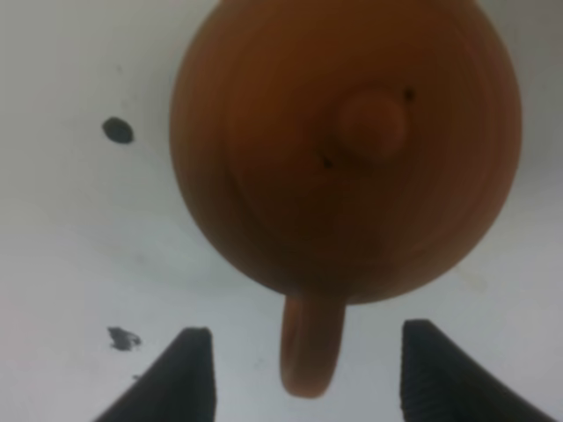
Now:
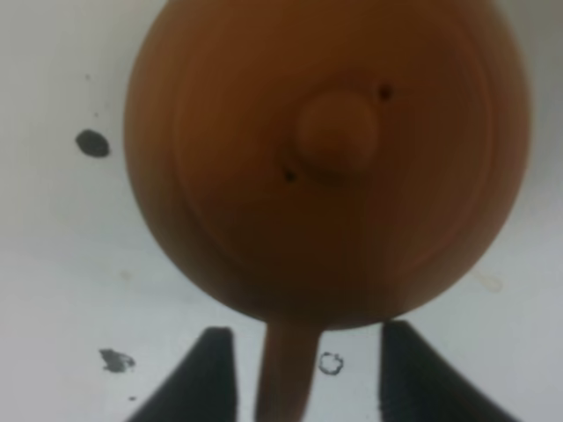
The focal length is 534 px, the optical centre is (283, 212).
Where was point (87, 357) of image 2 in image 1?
[94, 334]
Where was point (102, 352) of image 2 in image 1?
[110, 329]
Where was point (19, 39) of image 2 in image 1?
[58, 30]
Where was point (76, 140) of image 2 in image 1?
[103, 126]
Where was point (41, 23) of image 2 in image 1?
[80, 18]
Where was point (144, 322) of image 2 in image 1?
[152, 302]
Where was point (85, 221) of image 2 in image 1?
[105, 203]
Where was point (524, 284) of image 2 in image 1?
[502, 283]
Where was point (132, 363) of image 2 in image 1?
[138, 342]
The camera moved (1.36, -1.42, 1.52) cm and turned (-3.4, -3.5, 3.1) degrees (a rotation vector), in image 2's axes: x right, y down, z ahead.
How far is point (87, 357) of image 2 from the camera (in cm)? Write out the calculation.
In image 1: (94, 334)
Lens distortion: small
With the camera's turn undone = (94, 334) rotated by (3.4, 3.5, -3.1) degrees = (138, 308)
Parallax in x = 138 - 87 = 51 px
Pixels from centre = 138 - 283 = -145 px
Depth = (focal length * move right - pixels from centre * move ahead) / parallax = (534 * 1.36 - (-145) * 1.52) / 51 = (726.24 - (-220.4)) / 51 = 946.64 / 51 = 18.6 cm
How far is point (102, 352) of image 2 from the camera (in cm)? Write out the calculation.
In image 1: (110, 329)
Lens distortion: small
With the camera's turn undone = (110, 329) rotated by (3.4, 3.5, -3.1) degrees = (153, 302)
Parallax in x = 153 - 102 = 51 px
Pixels from centre = 153 - 283 = -130 px
Depth = (focal length * move right - pixels from centre * move ahead) / parallax = (534 * 1.36 - (-130) * 1.52) / 51 = (726.24 - (-197.6)) / 51 = 923.84 / 51 = 18.1 cm
